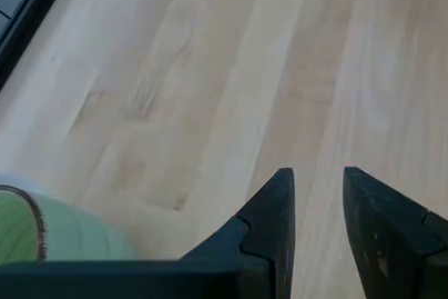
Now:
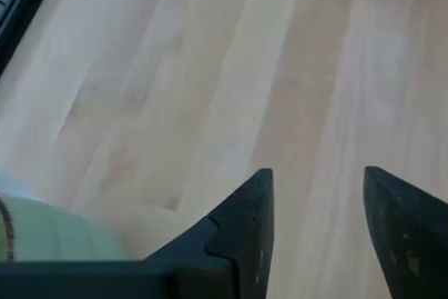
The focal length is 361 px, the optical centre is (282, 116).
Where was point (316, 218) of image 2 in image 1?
[316, 219]
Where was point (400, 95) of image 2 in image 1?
[393, 108]
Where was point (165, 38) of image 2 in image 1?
[173, 48]
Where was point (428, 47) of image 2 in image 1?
[419, 65]
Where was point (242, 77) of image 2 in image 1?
[247, 87]
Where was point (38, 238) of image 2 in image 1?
[64, 231]
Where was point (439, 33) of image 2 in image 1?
[429, 54]
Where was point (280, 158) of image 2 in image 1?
[282, 163]
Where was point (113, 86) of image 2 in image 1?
[121, 92]
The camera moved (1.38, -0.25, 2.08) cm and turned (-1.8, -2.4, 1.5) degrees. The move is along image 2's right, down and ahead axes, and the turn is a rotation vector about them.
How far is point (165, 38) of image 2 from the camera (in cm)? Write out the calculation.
In image 1: (173, 48)
Lens distortion: small
Corrected for the turn = (173, 48) rotated by (1.8, 2.4, -1.5) degrees = (187, 40)
Parallax in x = 187 - 165 = 22 px
Pixels from centre = 187 - 282 = -95 px
Depth = (focal length * move right - pixels from centre * move ahead) / parallax = (361 * 1.38 - (-95) * 2.08) / 22 = (498.18 - (-197.6)) / 22 = 695.78 / 22 = 31.6 cm
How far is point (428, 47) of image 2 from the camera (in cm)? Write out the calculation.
In image 1: (419, 65)
Lens distortion: small
Corrected for the turn = (419, 65) rotated by (1.8, 2.4, -1.5) degrees = (436, 49)
Parallax in x = 436 - 428 = 8 px, too small to triangulate
Depth ≈ 25.2 cm
